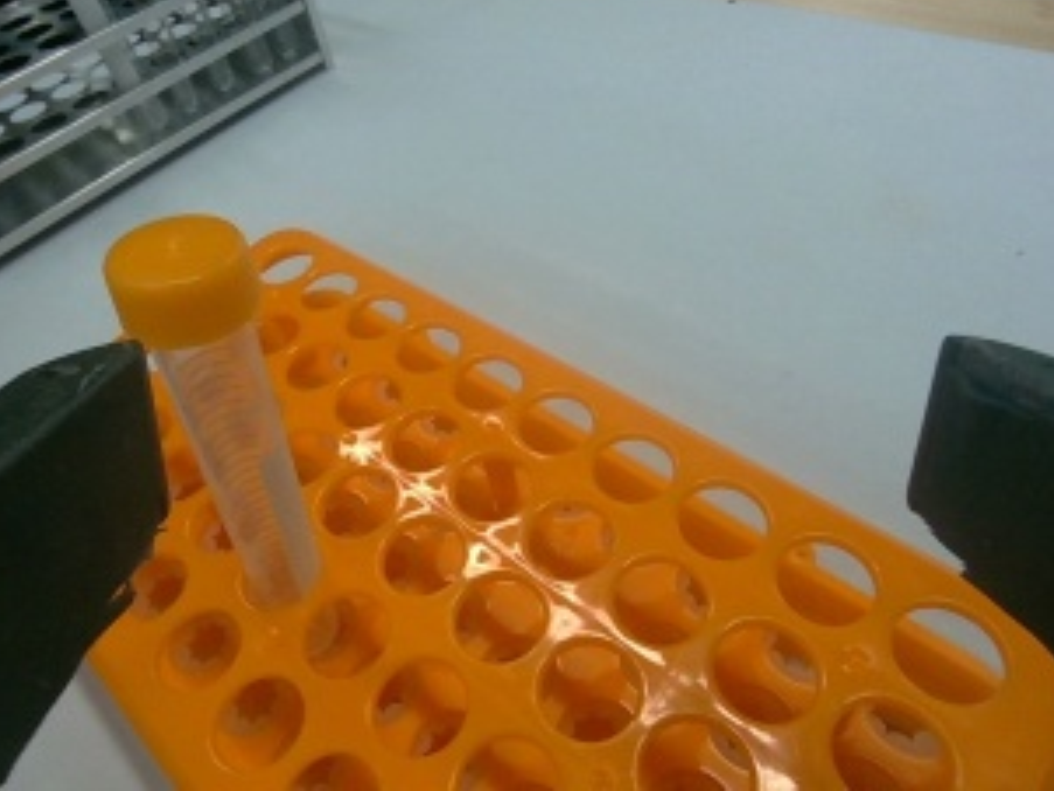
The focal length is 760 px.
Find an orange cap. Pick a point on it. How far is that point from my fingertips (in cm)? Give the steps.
Where the fingertips would meet: at (541, 429), depth ≈ 11.2 cm
Orange cap: at (180, 271), depth ≈ 10.7 cm
Ahead = object depth - fingertip depth = 10.7 - 11.2 = -0.5 cm
Right of the fingertips ≈ -5.1 cm
Down from the fingertips ≈ -2.3 cm
Total distance = sqrt(ahead^2 + right^2 + down^2) = sqrt((-0.5)^2 + (-5.1)^2 + (-2.3)^2) = 5.6 cm
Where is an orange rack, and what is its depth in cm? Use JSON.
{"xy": [604, 617], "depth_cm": 14.8}
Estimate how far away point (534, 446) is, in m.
0.18
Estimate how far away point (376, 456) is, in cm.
18.4
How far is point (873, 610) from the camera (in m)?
0.14
